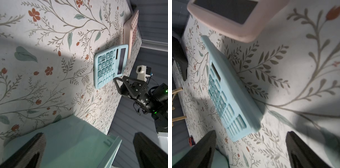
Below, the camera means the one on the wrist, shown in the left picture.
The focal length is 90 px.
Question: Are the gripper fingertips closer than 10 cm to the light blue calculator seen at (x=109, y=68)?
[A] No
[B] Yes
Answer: [A]

